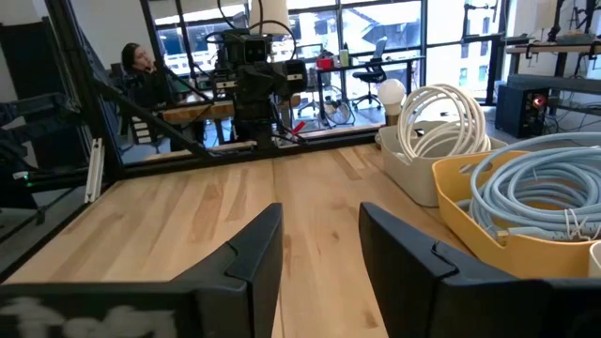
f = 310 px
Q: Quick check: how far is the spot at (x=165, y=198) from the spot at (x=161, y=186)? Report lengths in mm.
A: Around 74 millimeters
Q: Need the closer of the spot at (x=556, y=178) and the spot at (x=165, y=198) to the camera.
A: The spot at (x=556, y=178)
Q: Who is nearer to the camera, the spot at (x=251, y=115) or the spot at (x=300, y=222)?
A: The spot at (x=300, y=222)
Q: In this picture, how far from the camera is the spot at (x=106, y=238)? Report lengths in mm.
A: Around 473 millimeters
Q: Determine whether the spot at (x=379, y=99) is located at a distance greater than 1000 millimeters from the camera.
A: No
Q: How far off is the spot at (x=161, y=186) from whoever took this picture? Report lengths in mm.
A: Around 655 millimeters
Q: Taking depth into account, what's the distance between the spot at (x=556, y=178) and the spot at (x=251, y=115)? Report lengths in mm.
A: Around 564 millimeters
